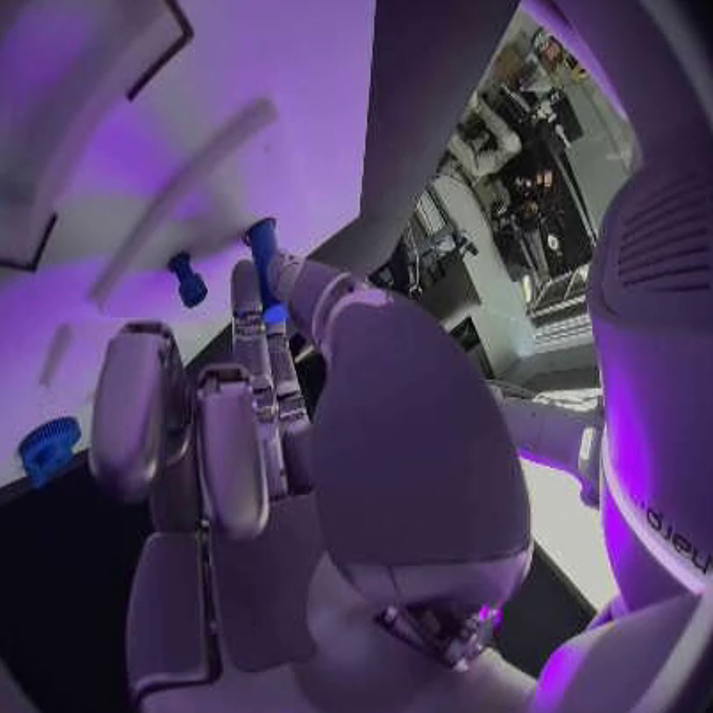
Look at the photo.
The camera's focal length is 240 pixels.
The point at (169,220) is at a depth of 0.073 metres.
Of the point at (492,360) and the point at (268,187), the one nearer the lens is the point at (268,187).
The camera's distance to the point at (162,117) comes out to 0.042 metres.
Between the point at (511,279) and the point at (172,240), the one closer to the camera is the point at (172,240).
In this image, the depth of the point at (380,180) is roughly 0.193 metres.
